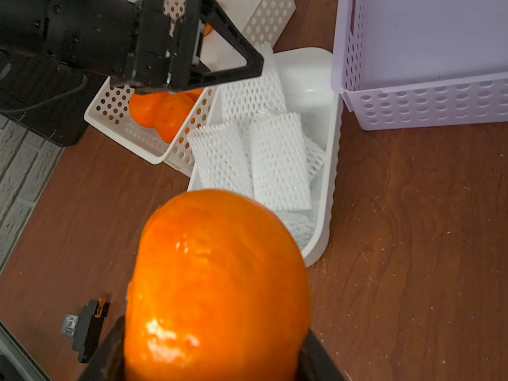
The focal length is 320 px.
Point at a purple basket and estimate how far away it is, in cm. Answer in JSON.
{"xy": [506, 14], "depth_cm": 32.8}
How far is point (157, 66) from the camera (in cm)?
22.3
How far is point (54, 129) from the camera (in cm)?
66.2
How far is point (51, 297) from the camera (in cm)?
52.4
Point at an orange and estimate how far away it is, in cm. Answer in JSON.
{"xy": [218, 301], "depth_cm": 6.7}
